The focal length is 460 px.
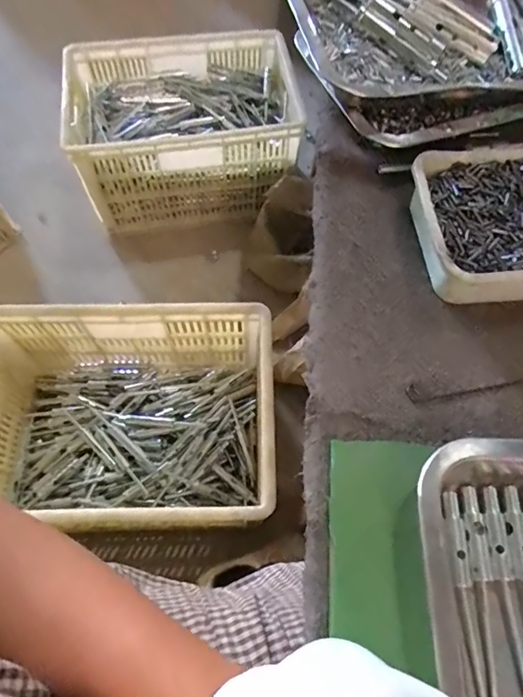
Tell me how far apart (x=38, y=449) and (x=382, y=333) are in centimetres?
70.7

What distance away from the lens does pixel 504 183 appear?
1.185 feet

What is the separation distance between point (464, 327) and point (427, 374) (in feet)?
0.17

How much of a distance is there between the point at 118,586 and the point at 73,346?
0.60m

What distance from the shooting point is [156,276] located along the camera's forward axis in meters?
1.10

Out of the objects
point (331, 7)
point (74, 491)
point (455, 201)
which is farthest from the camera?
point (74, 491)

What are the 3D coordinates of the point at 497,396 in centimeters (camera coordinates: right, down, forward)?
(16.7, 3.4, 32.2)

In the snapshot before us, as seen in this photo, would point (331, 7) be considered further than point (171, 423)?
No

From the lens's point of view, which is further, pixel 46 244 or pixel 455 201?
pixel 46 244

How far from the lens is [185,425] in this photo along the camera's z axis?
78.9 centimetres

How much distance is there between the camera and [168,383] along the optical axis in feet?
2.69

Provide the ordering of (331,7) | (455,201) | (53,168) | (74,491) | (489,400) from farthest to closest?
(53,168), (74,491), (331,7), (455,201), (489,400)

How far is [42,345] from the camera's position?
2.574 feet

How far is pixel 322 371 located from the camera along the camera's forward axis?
1.081 ft

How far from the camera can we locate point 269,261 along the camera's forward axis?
994 millimetres

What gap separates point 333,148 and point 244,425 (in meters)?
0.53

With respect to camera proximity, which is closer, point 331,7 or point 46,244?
point 331,7

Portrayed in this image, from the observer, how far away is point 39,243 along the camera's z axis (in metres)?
1.05

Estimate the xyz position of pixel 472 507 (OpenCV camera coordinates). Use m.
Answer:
(0.127, 0.096, 0.275)

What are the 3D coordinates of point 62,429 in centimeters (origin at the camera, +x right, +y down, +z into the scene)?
(-35.5, 14.5, 81.5)

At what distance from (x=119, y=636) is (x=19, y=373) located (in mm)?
698

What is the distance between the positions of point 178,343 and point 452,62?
55.1 cm

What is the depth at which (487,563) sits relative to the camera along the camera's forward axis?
0.26 m
